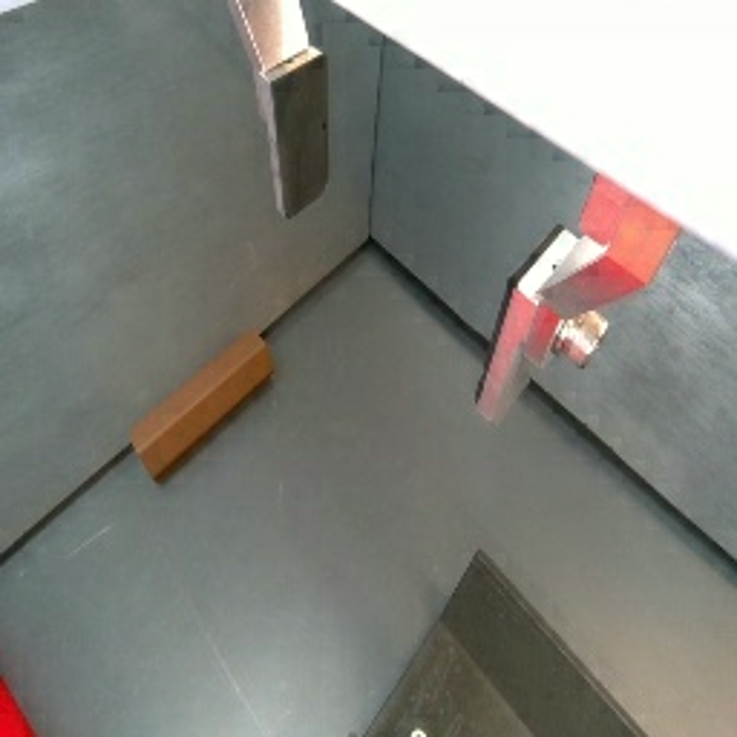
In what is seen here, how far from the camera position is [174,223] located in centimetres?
32.0

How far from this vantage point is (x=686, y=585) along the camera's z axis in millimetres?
278

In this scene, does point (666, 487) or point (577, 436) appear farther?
point (577, 436)

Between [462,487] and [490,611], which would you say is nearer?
[490,611]

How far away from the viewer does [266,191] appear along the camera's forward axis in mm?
354

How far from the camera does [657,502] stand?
303 millimetres

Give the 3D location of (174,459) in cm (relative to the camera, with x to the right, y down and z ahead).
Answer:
(-12.4, 4.4, 30.0)

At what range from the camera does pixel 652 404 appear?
11.75 inches

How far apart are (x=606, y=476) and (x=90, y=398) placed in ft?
1.160

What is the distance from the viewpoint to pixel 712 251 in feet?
0.930

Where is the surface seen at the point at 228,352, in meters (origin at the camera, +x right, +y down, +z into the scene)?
(-0.093, -0.010, 0.322)

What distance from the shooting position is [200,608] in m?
0.270

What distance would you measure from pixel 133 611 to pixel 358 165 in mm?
308

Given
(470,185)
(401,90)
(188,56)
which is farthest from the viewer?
(401,90)

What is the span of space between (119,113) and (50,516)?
0.677 feet

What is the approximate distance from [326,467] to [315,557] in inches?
1.87

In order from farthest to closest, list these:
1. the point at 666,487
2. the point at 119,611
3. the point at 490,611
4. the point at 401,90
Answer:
the point at 401,90
the point at 666,487
the point at 119,611
the point at 490,611

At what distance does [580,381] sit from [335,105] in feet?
0.843

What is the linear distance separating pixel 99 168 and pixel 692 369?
0.399 m

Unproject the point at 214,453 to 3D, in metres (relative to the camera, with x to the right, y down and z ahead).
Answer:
(-0.102, 0.043, 0.317)

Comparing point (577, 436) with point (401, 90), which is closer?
point (577, 436)

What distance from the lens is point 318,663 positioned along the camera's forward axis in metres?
0.257

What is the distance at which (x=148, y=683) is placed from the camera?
0.251 meters
